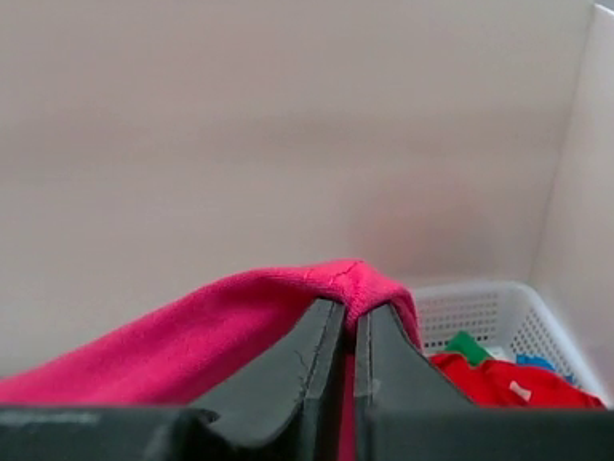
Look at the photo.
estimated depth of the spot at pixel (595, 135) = 69.7 centimetres
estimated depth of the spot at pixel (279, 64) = 68.3 centimetres
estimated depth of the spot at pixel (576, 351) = 78.1 centimetres
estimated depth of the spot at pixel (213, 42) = 66.4 centimetres
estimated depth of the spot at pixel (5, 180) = 72.7 centimetres
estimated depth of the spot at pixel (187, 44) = 66.3 centimetres
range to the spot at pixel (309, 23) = 66.1 centimetres
